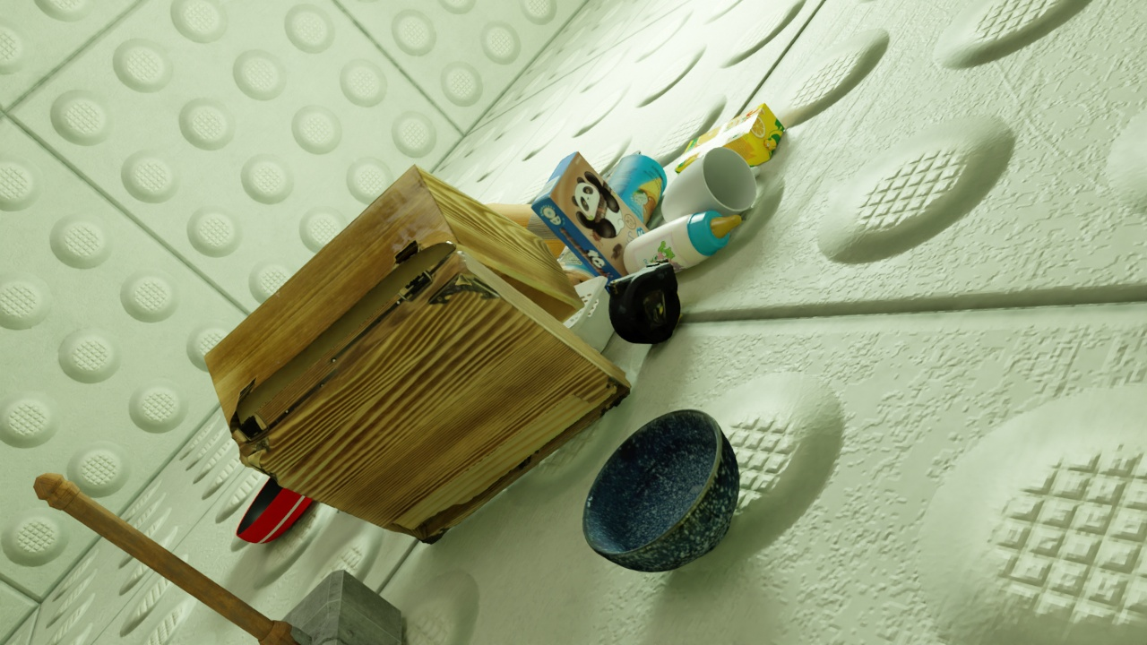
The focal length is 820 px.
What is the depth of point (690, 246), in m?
0.818
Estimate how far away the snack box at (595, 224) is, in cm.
90.6
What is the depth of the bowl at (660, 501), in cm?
53.9
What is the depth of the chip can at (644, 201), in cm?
100.1
